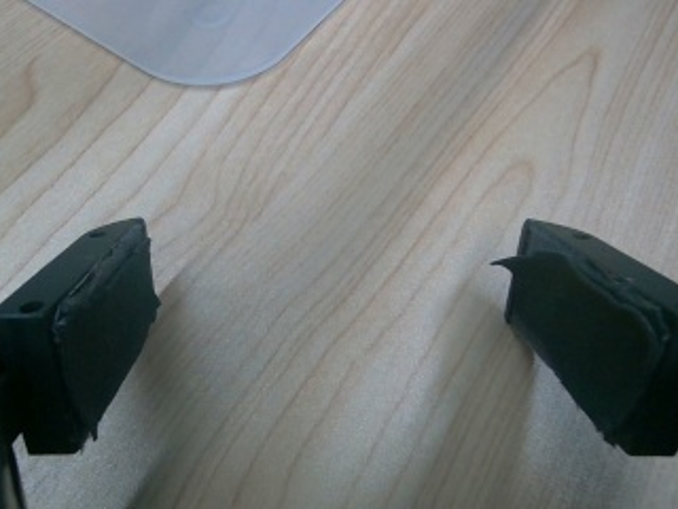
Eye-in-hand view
depth order point column 293, row 454 vs the box seen at column 198, row 37 - farther - The box seen at column 198, row 37.
point column 399, row 102 depth from viewpoint - 13.0 centimeters.
point column 407, row 289 camera range - 10.7 centimeters.
point column 257, row 429 distance from lens - 9.1 centimeters.
point column 30, row 264 depth (from camera) - 10.1 centimeters.
